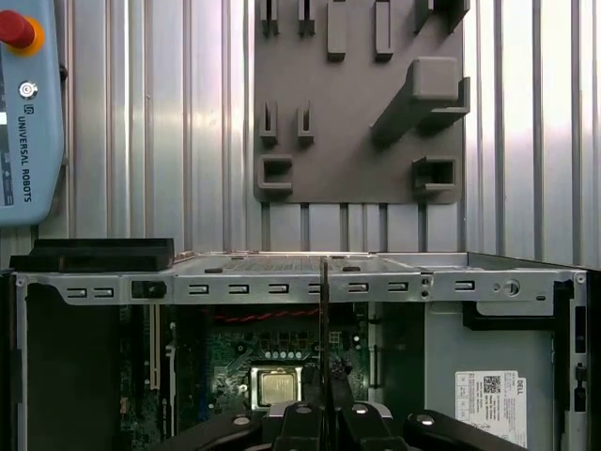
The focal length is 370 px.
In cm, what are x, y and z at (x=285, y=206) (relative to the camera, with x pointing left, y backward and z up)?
(1.3, -37.3, 2.4)

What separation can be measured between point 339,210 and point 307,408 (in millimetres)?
269

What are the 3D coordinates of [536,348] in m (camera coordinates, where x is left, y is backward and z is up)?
(-0.141, -0.219, -0.070)

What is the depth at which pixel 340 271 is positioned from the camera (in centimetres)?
21.8

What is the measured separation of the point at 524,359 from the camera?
0.22m

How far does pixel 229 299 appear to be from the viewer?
0.20m

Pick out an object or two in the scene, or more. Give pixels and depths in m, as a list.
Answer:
- teach pendant (28, 123): 0.339 m

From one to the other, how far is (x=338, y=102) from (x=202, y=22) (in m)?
0.16

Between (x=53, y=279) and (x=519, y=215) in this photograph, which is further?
(x=519, y=215)

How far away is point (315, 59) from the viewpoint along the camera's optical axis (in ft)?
1.20

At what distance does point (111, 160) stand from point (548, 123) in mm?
444

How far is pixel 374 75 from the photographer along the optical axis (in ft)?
1.20

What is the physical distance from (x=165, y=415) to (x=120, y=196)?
0.21m

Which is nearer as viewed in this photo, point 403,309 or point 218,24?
point 403,309

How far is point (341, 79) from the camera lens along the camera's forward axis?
1.204 ft

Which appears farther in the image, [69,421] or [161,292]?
[69,421]

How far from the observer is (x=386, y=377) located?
1.084 feet

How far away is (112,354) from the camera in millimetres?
351
